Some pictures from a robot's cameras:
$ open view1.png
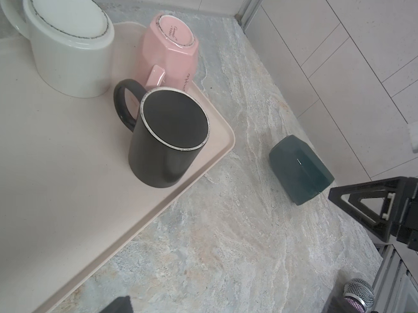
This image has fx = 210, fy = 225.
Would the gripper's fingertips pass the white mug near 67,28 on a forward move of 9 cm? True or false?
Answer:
False.
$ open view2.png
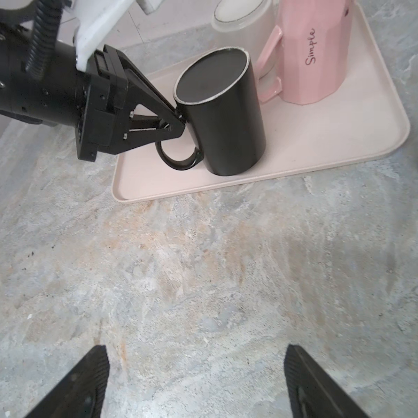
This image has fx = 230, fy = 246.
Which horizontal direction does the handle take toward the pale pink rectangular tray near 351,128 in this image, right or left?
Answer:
Right.
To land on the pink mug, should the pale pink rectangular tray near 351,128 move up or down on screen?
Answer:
Up.
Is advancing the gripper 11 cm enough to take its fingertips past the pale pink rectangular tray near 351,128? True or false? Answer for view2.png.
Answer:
False.
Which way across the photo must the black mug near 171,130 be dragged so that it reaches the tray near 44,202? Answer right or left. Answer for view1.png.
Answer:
Left.
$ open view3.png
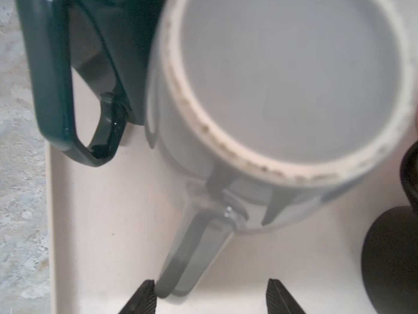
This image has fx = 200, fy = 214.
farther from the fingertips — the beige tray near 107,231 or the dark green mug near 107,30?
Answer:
The dark green mug.
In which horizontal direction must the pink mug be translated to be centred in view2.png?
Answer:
Left.
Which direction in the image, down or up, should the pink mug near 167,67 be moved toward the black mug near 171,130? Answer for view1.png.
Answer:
Down.
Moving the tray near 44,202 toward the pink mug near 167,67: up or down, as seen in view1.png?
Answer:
Up.
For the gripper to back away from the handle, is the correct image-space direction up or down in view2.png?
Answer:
Down.
